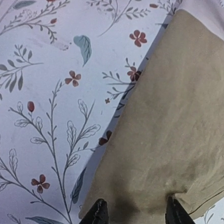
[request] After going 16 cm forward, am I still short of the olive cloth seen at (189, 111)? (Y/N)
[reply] N.
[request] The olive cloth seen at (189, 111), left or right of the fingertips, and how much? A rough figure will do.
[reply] Right by 5 cm.
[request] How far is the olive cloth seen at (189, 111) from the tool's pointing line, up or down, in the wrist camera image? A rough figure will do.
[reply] Up by 3 cm.
